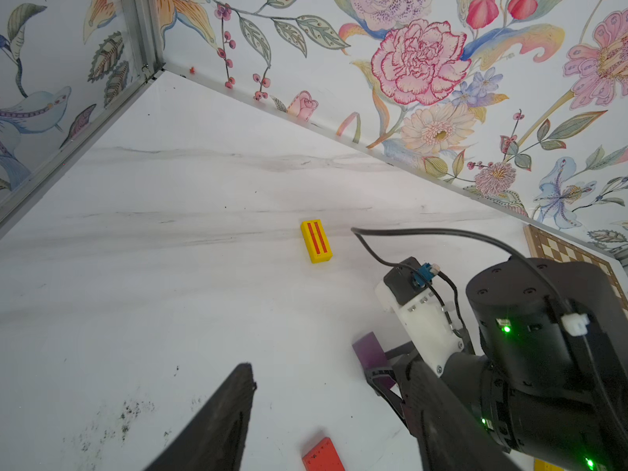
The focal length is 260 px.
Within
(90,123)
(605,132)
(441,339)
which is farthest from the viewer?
(605,132)

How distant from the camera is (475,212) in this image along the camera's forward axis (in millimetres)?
531

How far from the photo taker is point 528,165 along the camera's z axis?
0.537m

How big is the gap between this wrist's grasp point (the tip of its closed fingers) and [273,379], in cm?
21.9

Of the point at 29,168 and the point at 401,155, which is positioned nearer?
the point at 29,168

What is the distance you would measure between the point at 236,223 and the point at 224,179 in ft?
0.231

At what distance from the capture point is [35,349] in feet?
0.817

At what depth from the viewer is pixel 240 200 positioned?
38.2 centimetres

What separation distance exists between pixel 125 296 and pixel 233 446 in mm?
261

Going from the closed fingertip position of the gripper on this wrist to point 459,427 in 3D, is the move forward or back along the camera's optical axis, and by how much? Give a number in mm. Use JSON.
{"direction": "back", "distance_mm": 32}

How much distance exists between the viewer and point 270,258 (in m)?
0.352

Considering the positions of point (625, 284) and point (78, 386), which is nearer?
point (78, 386)

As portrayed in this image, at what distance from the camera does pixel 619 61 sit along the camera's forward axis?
1.226ft

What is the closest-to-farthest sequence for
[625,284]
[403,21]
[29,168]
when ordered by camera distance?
1. [29,168]
2. [403,21]
3. [625,284]

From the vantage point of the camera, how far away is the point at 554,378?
0.433 feet

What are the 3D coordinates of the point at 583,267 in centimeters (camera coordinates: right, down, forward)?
(15.0, 1.7, 13.7)

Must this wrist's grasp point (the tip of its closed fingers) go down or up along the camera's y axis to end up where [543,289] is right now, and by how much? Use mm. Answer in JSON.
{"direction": "up", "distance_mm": 21}

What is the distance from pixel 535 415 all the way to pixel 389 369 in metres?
0.125

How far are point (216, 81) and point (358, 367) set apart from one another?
0.520 meters

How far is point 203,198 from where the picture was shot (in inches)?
14.37

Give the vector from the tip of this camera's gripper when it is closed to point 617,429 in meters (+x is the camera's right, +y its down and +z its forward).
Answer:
(0.134, 0.036, 0.018)

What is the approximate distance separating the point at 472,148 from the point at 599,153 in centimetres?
24.8

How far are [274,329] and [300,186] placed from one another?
0.692ft

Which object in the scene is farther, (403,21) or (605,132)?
(605,132)

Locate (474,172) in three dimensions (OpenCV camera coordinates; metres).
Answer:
(0.363, -0.134, 0.567)

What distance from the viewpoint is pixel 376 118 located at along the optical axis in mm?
509

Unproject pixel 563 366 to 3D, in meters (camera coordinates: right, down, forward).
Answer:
(0.129, 0.063, 0.128)
